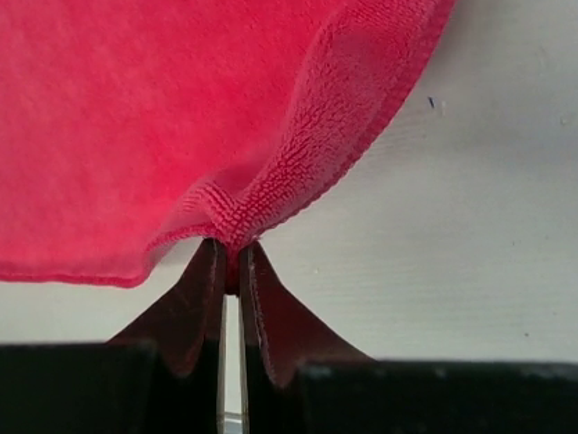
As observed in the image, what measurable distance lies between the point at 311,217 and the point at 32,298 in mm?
249

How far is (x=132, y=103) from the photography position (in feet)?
0.850

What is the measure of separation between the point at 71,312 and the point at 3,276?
0.059 metres

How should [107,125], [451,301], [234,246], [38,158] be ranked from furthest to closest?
[38,158], [107,125], [451,301], [234,246]

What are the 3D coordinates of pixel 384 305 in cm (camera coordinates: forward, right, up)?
(25.2, 4.2, -3.9)

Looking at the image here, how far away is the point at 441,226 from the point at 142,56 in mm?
151

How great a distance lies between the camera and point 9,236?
35.5 cm

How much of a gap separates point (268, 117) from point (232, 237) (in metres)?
0.102

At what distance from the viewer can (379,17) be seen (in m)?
0.171

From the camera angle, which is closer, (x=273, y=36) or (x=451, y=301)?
(x=273, y=36)

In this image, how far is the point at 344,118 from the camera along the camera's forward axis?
0.512 feet

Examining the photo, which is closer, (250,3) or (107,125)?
(250,3)

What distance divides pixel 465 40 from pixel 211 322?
14.3 cm

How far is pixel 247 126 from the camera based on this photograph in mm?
234

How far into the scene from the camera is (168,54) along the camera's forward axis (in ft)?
0.779

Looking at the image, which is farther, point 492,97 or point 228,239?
point 492,97

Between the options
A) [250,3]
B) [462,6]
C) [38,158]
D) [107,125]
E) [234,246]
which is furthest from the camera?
[38,158]

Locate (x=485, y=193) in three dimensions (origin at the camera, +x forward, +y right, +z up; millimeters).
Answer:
(208, 72, 9)

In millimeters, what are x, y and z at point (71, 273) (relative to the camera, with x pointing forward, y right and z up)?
(341, -140, -37)

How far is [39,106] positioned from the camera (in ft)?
0.947

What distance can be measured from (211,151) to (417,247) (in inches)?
3.92

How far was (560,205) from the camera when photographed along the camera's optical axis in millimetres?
199

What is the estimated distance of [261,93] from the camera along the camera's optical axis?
0.739 ft
